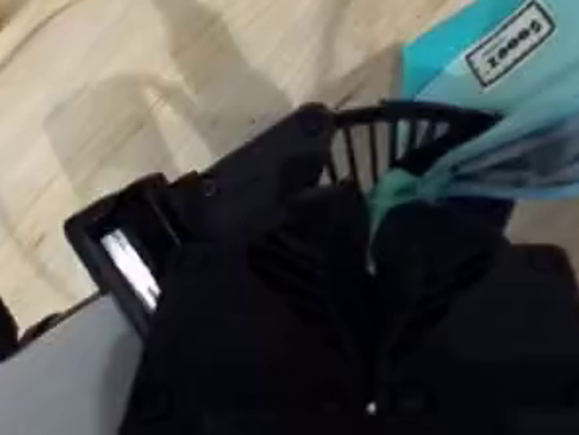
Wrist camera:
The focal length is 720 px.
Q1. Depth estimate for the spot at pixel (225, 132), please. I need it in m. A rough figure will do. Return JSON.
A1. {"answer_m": 0.34}

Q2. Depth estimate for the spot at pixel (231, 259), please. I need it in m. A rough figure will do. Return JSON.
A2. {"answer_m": 0.14}

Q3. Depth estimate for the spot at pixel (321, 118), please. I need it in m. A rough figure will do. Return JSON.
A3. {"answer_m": 0.21}

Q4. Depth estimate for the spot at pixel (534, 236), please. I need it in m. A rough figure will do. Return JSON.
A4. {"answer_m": 0.30}

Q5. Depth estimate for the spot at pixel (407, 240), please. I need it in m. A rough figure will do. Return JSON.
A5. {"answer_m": 0.15}

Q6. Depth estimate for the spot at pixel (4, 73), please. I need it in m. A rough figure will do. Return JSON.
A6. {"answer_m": 0.37}

